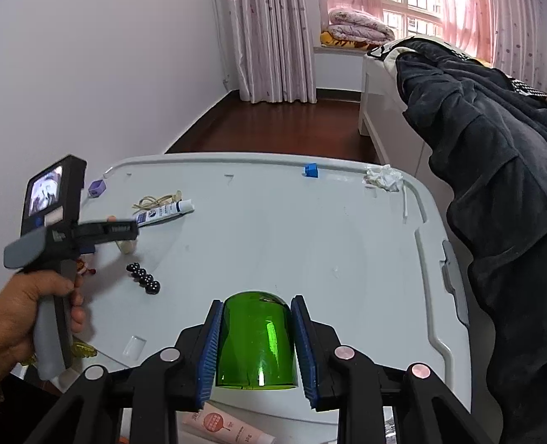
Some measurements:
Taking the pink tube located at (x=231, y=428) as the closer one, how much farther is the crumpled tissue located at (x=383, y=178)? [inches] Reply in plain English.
Close to 8.5 in.

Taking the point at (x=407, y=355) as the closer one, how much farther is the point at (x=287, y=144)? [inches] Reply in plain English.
Close to 44.7 in.

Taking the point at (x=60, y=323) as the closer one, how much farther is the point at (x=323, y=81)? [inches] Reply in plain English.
Close to 63.1 in.

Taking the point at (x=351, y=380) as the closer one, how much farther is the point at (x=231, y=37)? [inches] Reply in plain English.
Close to 57.5 in.

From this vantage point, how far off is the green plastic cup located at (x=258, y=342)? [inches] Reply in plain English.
Depth: 3.7 in.

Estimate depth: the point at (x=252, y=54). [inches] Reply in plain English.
It's roughly 62.2 in from the lens.

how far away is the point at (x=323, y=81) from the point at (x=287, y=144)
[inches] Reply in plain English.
I get 34.2 in.

